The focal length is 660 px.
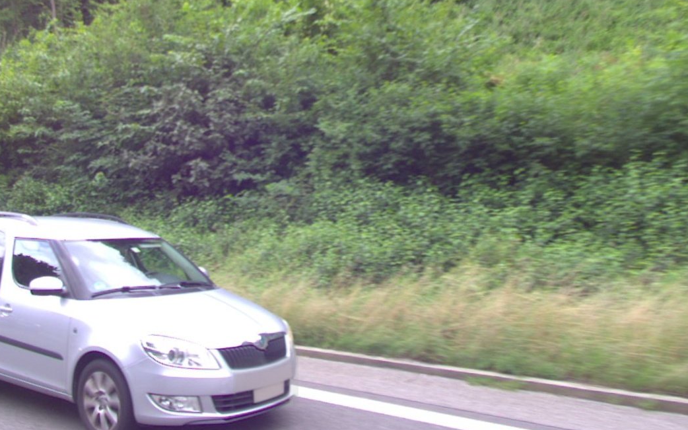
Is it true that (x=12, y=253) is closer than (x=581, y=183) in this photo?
Yes

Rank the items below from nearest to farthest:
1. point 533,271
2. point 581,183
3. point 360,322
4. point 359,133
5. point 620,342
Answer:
point 620,342 → point 360,322 → point 533,271 → point 581,183 → point 359,133

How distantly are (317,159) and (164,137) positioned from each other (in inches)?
159

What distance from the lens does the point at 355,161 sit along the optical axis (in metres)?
12.1

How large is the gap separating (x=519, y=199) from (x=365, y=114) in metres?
4.06

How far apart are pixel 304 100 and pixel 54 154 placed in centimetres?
730

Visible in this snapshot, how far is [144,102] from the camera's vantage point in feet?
49.4

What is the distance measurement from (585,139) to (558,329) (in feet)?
13.2

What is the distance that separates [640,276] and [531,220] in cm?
193

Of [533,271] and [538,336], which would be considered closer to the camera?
[538,336]

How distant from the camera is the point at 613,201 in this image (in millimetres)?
9831

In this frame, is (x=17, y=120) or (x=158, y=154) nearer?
(x=158, y=154)

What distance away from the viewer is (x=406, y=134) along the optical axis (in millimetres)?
11354

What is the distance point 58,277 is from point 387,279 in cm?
498

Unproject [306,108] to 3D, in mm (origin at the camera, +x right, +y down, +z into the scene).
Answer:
(-843, -2203, 14082)

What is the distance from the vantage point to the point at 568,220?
9852 millimetres

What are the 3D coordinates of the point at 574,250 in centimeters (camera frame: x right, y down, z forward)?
(285, 44, 892)

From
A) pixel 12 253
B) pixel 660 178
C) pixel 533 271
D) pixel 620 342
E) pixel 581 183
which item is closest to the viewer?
pixel 620 342

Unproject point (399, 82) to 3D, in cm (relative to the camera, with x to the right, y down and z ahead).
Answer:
(93, -226, 1195)

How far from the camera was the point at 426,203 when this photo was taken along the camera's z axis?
11084 mm

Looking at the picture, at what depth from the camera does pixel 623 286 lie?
8.44 meters

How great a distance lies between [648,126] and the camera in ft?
35.0

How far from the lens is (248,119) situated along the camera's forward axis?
44.9ft
